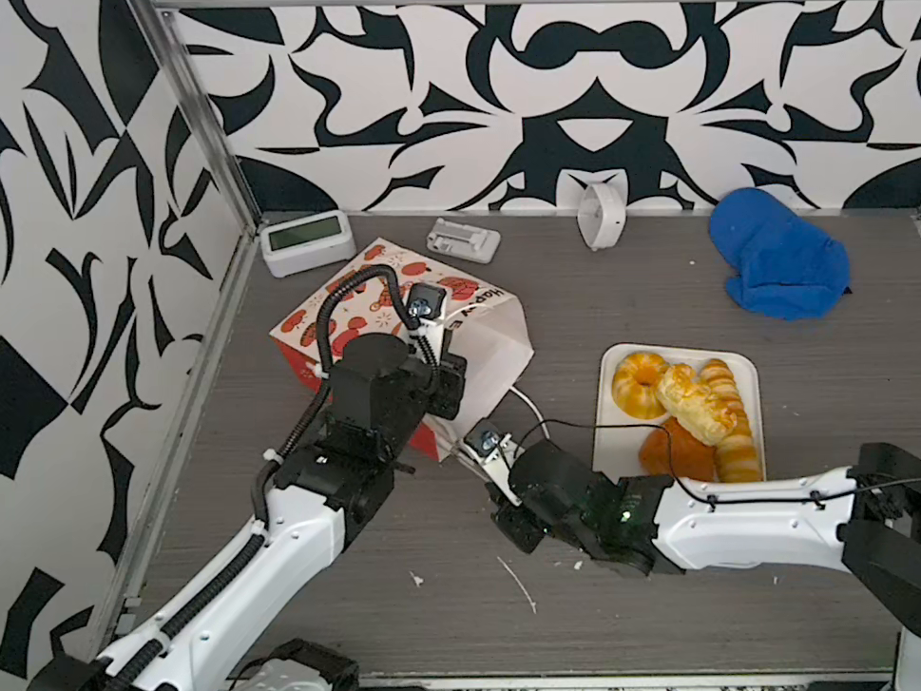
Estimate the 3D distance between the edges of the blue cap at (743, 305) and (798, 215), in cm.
19.2
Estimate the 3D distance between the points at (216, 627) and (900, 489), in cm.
45.8
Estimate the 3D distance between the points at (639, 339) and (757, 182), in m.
0.378
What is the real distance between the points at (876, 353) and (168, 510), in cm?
98.9
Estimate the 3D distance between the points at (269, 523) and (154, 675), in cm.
12.4
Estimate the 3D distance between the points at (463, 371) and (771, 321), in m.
0.552
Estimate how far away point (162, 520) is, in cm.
91.6
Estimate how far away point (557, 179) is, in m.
1.222
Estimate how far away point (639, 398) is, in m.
0.961
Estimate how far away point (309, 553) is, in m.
0.544
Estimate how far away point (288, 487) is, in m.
0.572
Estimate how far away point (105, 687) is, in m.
0.424
